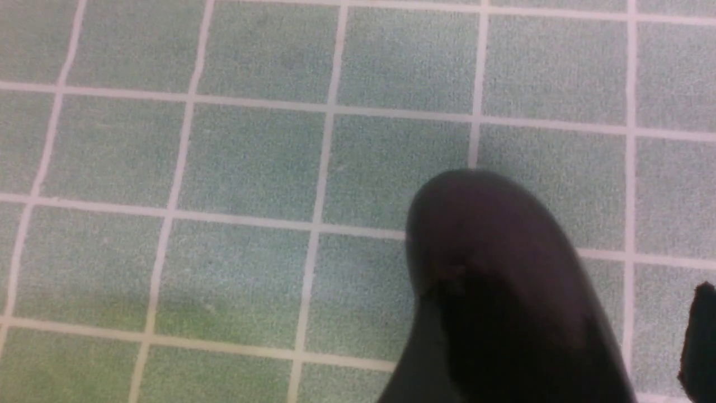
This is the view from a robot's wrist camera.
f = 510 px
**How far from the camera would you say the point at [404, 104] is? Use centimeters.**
18.1 cm

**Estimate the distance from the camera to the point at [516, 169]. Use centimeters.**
17.2 cm

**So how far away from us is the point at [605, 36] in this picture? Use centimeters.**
18.0 cm

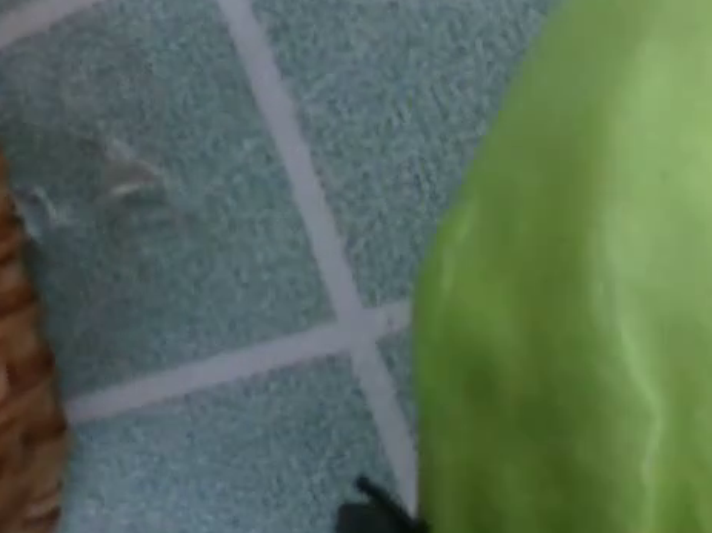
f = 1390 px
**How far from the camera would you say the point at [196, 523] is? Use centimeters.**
14.0 cm

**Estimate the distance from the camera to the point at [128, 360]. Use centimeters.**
13.9 cm

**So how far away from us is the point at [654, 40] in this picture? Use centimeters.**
9.6 cm

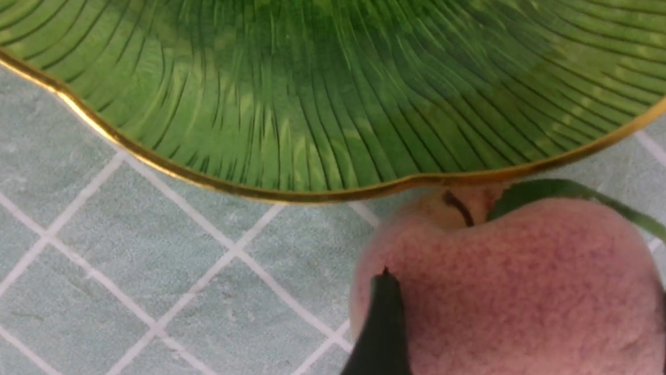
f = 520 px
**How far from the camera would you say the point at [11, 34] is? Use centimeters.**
13.0 cm

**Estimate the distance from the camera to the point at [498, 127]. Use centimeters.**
15.0 cm

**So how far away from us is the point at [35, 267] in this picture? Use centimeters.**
17.8 cm

